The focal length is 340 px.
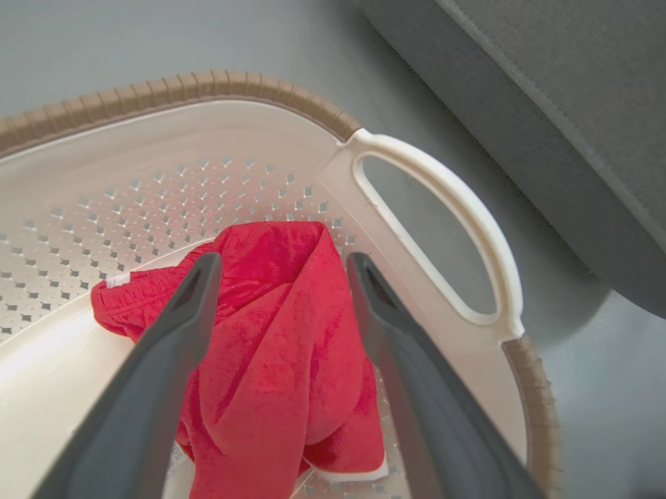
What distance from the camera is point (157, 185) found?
167mm

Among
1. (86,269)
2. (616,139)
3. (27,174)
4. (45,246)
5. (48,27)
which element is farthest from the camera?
(48,27)

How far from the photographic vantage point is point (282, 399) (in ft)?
0.467

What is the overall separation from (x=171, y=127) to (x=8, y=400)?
19.7cm

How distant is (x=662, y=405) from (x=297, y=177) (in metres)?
0.500

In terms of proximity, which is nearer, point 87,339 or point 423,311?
point 423,311

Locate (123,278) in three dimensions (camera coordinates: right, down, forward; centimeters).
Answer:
(-13.6, 1.9, 20.6)

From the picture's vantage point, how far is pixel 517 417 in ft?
0.469

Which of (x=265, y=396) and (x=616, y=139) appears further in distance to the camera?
(x=616, y=139)

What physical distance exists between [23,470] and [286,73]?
0.407m

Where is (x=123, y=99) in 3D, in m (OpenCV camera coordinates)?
(-0.083, -0.060, 0.124)

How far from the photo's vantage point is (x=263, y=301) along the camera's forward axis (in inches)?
6.54

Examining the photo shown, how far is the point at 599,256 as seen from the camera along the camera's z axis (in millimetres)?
322

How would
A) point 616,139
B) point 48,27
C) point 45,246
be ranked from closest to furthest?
1. point 45,246
2. point 616,139
3. point 48,27

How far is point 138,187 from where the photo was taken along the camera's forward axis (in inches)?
6.33

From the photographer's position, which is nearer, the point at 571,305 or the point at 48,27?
the point at 48,27

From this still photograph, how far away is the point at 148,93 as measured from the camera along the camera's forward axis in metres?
0.128

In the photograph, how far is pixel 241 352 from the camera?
0.155 meters

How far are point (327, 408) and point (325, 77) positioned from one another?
1.199 feet

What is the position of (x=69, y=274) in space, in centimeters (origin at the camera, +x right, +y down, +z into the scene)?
(-14.9, 1.4, 17.5)

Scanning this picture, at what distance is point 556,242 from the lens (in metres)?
0.427

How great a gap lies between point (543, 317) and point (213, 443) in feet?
1.181

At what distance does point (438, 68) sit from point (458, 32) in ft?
0.128
